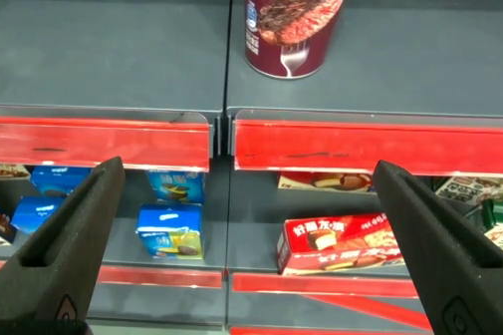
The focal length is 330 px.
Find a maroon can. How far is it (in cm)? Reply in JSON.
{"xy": [290, 24], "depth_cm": 20.8}
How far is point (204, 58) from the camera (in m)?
0.302
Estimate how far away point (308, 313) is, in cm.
80.2
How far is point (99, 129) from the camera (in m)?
0.237
